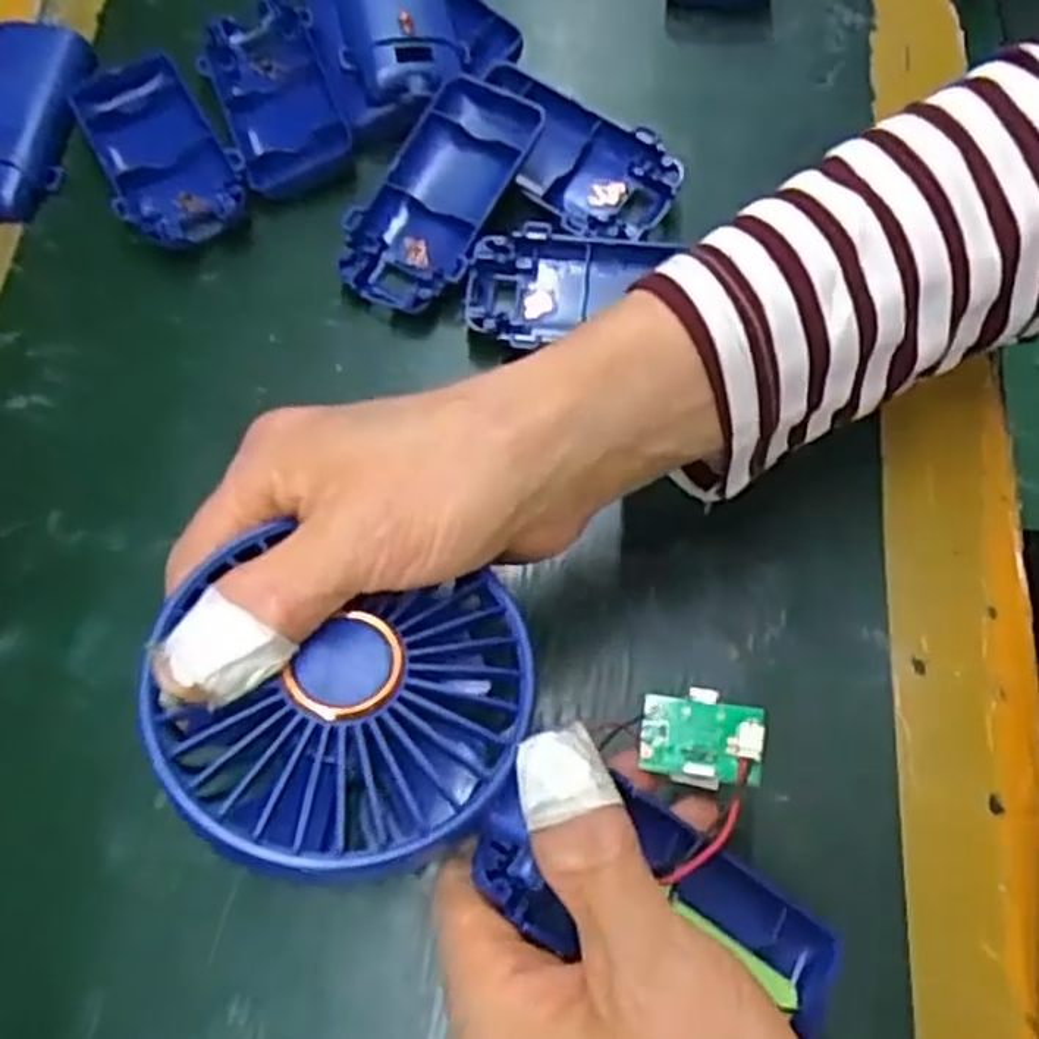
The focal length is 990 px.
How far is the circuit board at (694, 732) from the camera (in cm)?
24.8
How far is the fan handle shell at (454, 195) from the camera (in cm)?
37.7
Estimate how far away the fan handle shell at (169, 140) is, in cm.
39.3
